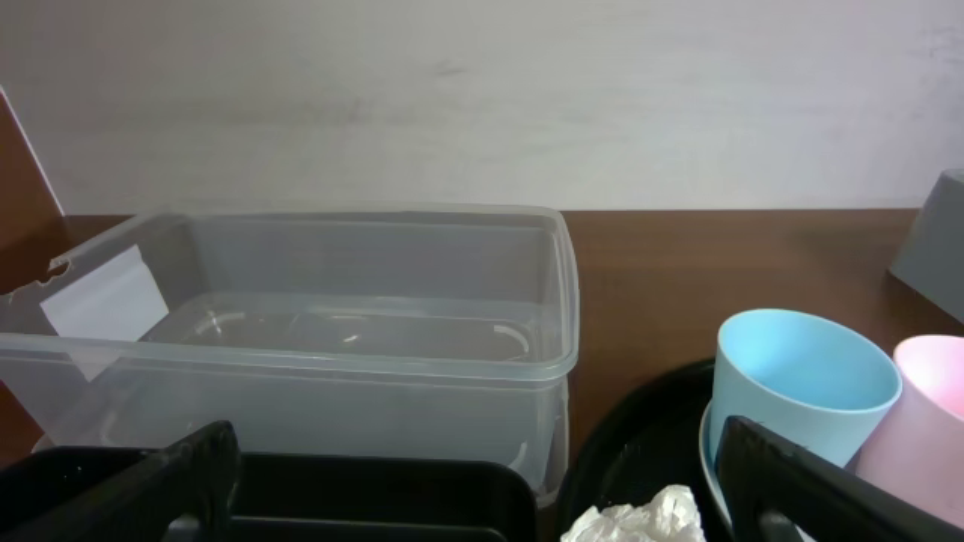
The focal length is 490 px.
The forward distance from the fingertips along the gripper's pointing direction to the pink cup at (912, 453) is 94 mm.
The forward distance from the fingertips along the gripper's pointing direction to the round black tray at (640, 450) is 149 mm.
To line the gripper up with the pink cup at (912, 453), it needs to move 199 mm right.
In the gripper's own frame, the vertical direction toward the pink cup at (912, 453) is down.
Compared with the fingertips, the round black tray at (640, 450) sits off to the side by 97 mm right.
